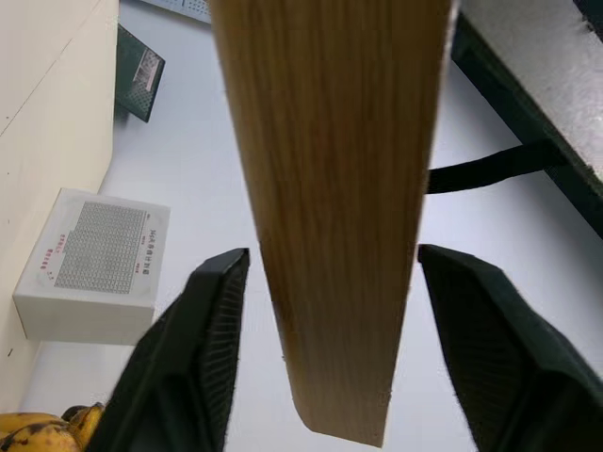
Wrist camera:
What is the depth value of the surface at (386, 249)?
3.0 inches

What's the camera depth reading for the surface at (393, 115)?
2.6 inches

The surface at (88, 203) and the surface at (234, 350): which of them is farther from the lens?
the surface at (88, 203)

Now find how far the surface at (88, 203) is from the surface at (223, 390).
21.3 inches

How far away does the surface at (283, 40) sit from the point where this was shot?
2.4 inches

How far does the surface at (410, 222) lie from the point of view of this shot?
2.8 inches

